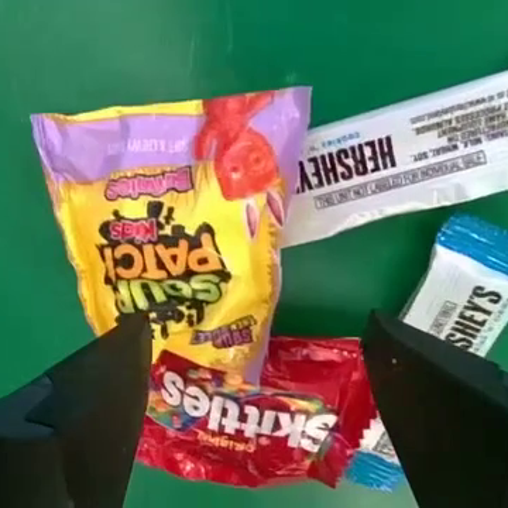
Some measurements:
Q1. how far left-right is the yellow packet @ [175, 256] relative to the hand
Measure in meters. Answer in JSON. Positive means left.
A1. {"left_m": 0.022}

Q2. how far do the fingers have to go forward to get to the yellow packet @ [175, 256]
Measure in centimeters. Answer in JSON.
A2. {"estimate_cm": 1.8}

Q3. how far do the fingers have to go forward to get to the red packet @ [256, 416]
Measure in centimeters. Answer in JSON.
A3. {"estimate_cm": 2.2}

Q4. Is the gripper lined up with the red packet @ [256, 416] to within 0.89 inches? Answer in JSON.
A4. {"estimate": false}

